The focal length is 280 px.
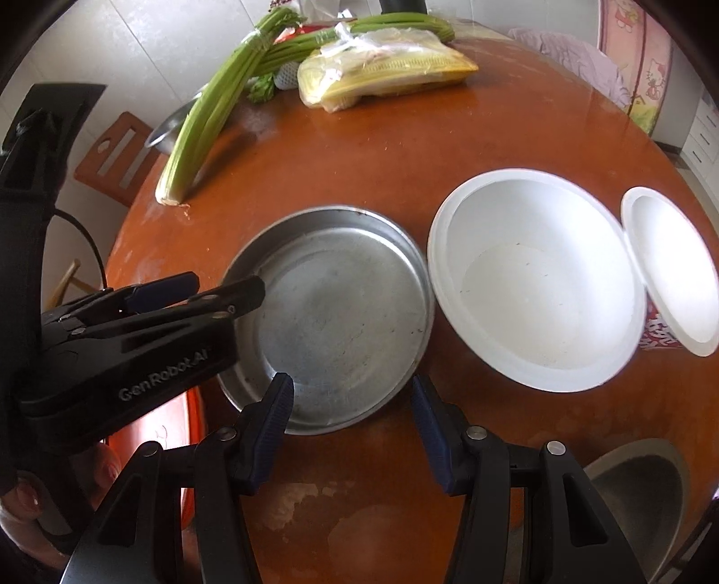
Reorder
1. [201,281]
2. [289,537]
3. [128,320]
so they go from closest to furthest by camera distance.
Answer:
1. [128,320]
2. [289,537]
3. [201,281]

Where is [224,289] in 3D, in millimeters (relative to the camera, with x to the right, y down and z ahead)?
(-65, -9, 127)

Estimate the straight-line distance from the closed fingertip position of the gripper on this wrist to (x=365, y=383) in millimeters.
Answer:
17

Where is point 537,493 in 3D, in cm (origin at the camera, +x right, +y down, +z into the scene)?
(5.4, 5.4, 5.4)

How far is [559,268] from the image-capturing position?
0.13 meters

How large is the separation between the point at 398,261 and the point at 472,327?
0.262 ft

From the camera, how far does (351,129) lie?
0.24 m

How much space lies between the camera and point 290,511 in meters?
0.13

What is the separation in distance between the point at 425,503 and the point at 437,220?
0.14 metres

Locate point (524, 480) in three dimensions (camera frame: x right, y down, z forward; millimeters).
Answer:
(52, 53, 61)

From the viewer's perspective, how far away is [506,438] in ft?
0.38

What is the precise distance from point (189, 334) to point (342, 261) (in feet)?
0.38

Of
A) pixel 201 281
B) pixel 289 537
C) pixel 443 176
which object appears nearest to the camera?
pixel 289 537

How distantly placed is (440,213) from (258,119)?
1.170 ft

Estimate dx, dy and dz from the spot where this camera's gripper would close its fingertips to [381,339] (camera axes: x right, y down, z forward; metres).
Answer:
(0.014, -0.019, 0.023)

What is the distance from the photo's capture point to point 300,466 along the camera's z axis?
0.448 feet

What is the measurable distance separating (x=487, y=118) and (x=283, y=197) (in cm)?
22.0

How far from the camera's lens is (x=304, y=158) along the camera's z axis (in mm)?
241

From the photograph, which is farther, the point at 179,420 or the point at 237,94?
the point at 237,94

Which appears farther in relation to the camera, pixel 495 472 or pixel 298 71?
pixel 298 71

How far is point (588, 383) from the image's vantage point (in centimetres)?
7.1

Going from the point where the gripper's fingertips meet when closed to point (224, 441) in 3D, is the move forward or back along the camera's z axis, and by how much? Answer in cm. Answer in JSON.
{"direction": "back", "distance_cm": 5.9}

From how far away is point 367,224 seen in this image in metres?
0.17

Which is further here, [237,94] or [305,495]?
[237,94]

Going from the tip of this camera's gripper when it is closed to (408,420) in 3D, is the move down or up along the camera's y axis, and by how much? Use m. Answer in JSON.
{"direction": "down", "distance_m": 0.022}

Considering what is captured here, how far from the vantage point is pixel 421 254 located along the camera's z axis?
0.474ft

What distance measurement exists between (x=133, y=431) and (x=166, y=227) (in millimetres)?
232
